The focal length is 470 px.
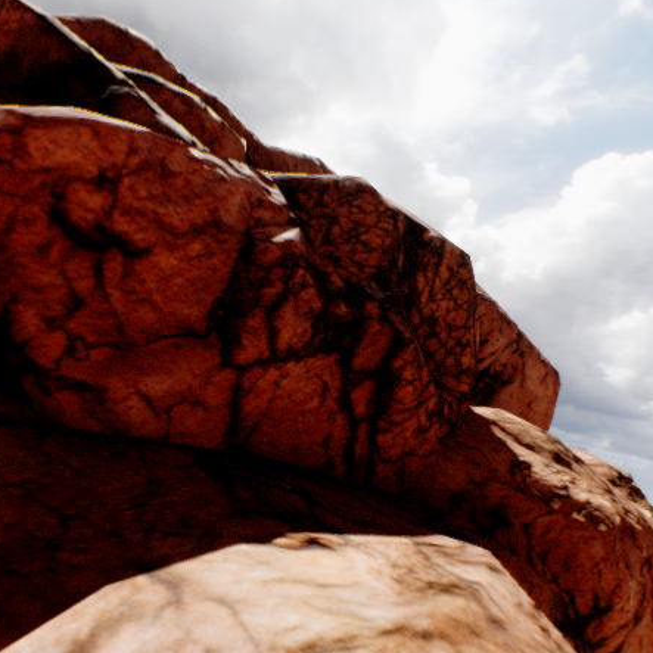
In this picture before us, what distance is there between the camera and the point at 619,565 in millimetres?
13593

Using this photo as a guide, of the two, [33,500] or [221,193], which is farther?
[221,193]

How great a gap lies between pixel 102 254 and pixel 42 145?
6.29ft

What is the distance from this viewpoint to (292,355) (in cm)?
1005

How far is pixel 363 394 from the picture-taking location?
37.6 feet

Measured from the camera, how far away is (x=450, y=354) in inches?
586

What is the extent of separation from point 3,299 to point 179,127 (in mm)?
11776

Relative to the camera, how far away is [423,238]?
14260 mm

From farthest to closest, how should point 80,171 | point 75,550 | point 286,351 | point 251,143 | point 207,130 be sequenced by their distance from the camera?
point 251,143 → point 207,130 → point 286,351 → point 80,171 → point 75,550

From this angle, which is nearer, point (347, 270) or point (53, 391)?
point (53, 391)

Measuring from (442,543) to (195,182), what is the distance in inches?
312

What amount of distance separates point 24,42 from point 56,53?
3.94 ft

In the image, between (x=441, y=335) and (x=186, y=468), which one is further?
(x=441, y=335)

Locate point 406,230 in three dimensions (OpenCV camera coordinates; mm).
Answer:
(2159, -2587, 13800)

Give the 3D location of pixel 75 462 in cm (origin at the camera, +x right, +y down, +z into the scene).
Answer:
(-375, 203, 658)

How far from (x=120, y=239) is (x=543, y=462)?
15.1m

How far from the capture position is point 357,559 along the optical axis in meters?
5.31

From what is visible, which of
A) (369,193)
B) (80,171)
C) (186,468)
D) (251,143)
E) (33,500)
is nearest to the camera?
(33,500)

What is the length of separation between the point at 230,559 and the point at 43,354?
525cm

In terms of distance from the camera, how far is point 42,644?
322cm

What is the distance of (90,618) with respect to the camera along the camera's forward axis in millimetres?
3529

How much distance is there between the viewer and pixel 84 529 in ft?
16.8

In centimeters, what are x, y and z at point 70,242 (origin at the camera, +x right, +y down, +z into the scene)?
(-461, -148, 833)
